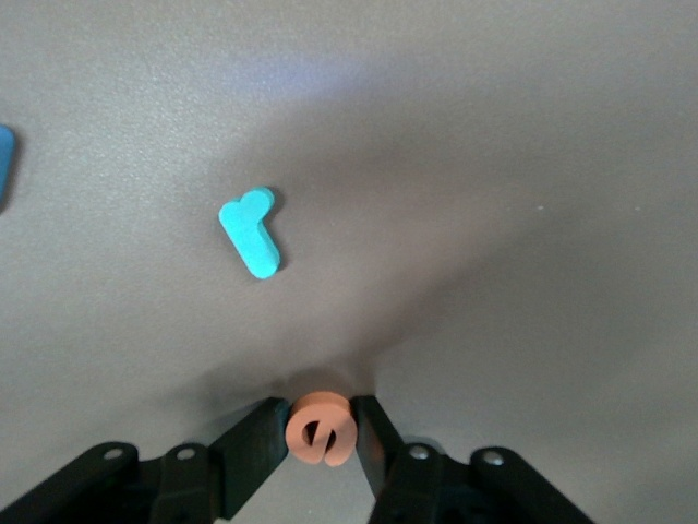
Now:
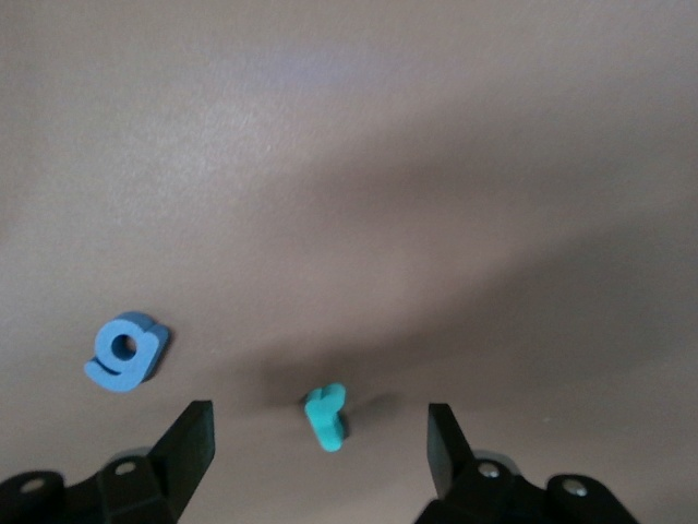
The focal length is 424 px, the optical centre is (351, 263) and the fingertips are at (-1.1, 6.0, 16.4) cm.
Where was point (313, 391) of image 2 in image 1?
[229, 200]
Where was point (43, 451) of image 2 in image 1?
out of view
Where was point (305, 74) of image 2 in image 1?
out of view
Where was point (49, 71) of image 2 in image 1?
out of view
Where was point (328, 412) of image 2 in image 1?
[251, 218]
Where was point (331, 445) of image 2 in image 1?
[262, 269]
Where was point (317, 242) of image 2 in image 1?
out of view
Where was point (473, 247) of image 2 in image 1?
out of view
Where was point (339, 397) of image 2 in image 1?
[264, 200]
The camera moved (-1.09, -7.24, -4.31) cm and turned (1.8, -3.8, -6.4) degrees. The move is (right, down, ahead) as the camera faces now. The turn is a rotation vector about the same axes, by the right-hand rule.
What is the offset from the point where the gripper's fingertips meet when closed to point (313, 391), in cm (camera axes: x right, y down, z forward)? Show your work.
Same point in image 1: (229, 200)
Lens distortion: small
Corrected for the turn = (229, 200) rotated by (-1.8, 3.8, 6.4) degrees = (266, 203)
Disparity in y = 203 - 391 = -188 px
Pixels from centre = 203 - 263 = -60 px
Depth = (focal length * move down - pixels from centre * move ahead) / disparity = (424 * (-7.24) - (-60) * (-4.31)) / (-188) = (-3069.76 - 258.6) / (-188) = -3328.36 / (-188) = 17.7 cm
Right of the camera = (x - centre x) * depth / focal length = (313 - 351) * 17.7 / 424 = -1.6 cm
Down from the camera = (y - centre y) * depth / focal length = (391 - 263) * 17.7 / 424 = 5.3 cm
From the fingertips = (right, down, depth) - fingertips = (-1.6, 5.3, 17.7) - (-1.1, 6.0, 16.4) = (-0.5, -0.7, 1.3) cm
If I closed now, would that point be between the fingertips? maybe
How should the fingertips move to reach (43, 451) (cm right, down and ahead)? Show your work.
Same point in image 1: out of view, so can't triangulate
Depth ~ 18.9 cm
Right of the camera ~ -14.0 cm
Down from the camera ~ 8.5 cm
From the fingertips = (right, down, depth) - fingertips = (-14.0, 8.5, 18.9) - (-1.1, 6.0, 16.4) = (-12.9, 2.5, 2.5) cm
If I closed now, would that point be between the fingertips? no
